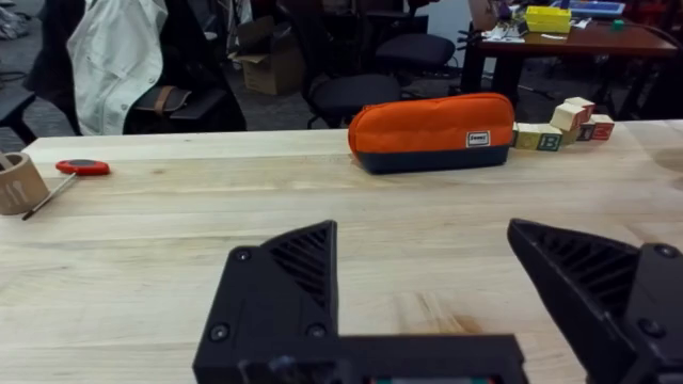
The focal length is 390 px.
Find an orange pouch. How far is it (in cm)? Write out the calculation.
Location: (449, 132)
Endpoints: (349, 141), (512, 127)
Apparent size = sqrt((512 - 349)**2 + (141 - 127)**2) = 164 px
Physical size ~ 23.3 cm
Distance from the camera = focal length * physical size / apparent size = 390 * 23.3 / 164 = 55.4 cm
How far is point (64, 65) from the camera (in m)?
1.13
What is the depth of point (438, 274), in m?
0.40
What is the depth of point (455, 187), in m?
0.52
